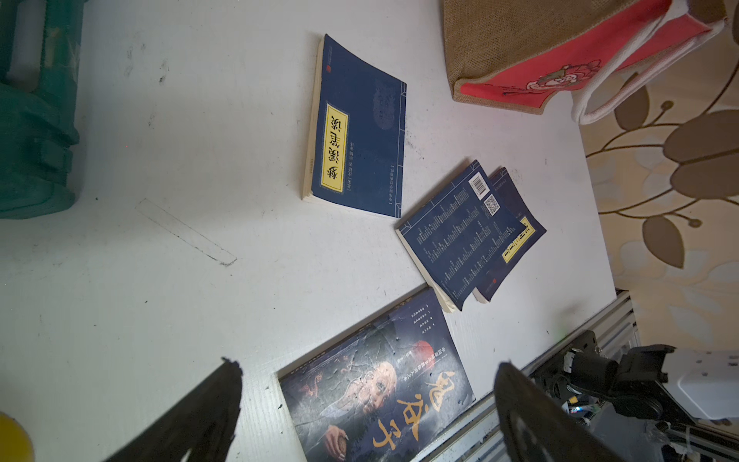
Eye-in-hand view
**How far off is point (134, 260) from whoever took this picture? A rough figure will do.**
Point (134, 260) sits about 22 centimetres away.

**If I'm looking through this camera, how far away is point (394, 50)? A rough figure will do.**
Close to 38 centimetres.

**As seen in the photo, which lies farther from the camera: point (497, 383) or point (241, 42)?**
Farther: point (241, 42)

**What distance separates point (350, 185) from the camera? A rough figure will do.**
31 centimetres.

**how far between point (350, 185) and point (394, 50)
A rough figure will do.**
Around 22 centimetres.

